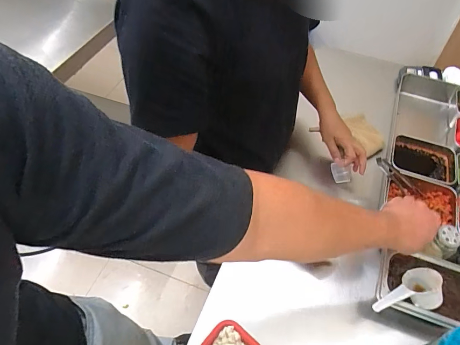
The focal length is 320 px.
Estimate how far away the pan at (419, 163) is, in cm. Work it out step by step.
Edges: (392, 151), (455, 168)
Physical size ≈ 14.6 cm
Size in the image = √((455 − 392)² + (168 − 151)²) = 65 px
Depth = focal length × physical size ÷ size in the image = 320 × 14.6 ÷ 65 = 71.9 cm
